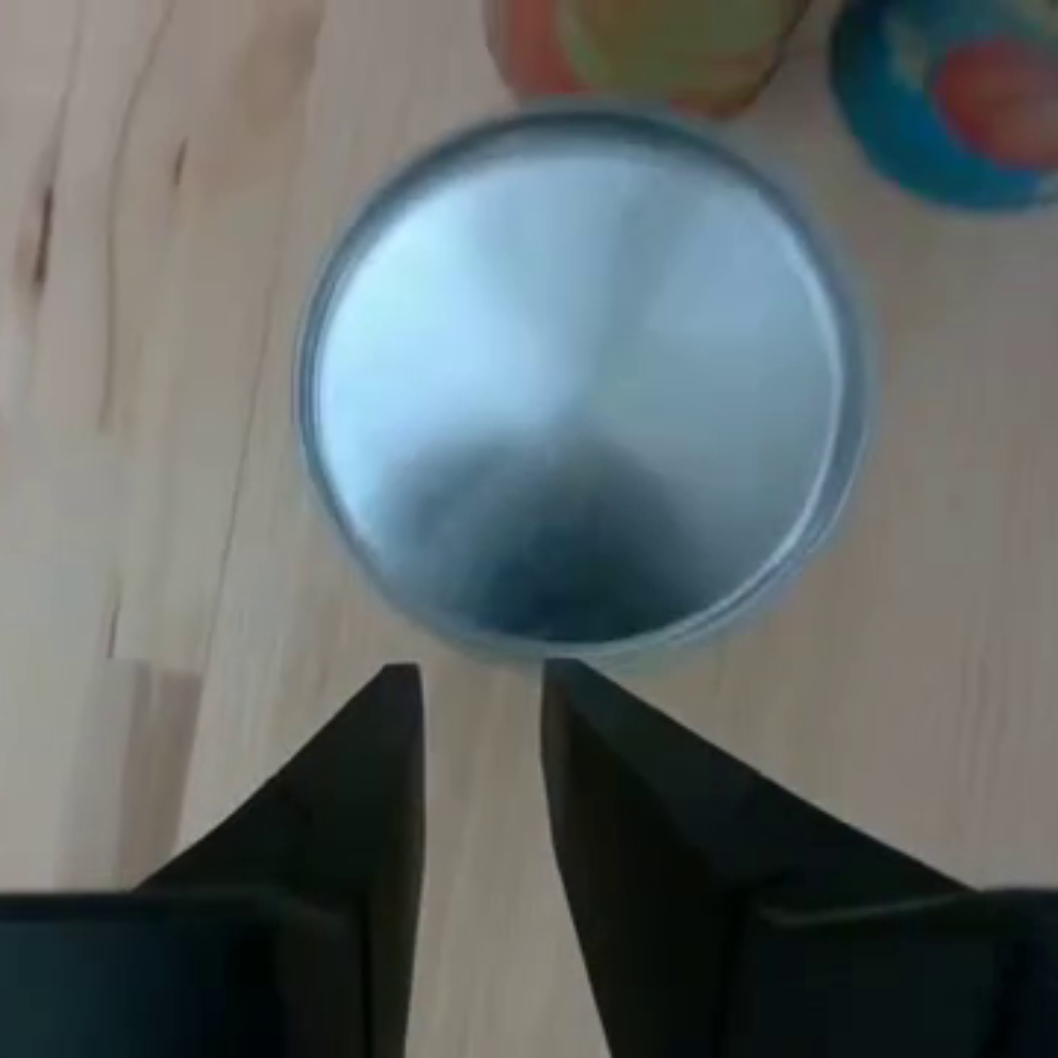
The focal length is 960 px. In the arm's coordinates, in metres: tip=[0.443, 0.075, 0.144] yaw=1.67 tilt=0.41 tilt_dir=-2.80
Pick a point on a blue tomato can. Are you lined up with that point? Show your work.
Blue tomato can: pixel (1000, 92)
Where the gripper would land: (487, 645)
Gap right in the image ≈ 0.087 m
Gap up in the image ≈ 0.095 m
Image right, in the arm's axes = (cos(yaw), sin(yaw)) = (cos(1.67), sin(1.67)) = (-0.099, 0.995)
Image up, in the arm's axes = (-sin(yaw), cos(yaw)) = (-0.995, -0.099)
Move = gap right × image right + gap up × image up = 0.087 × (-0.099, 0.995) + 0.095 × (-0.995, -0.099) = (-0.103, 0.077) m
Goal = tip + move = (0.443, 0.075) + (-0.103, 0.077) = (0.340, 0.152) m
Distance to move = √((-0.103)² + 0.077²) = 0.129 m
Lined up (within 0.02 m)? 0.129 ≥ 0.02, so no
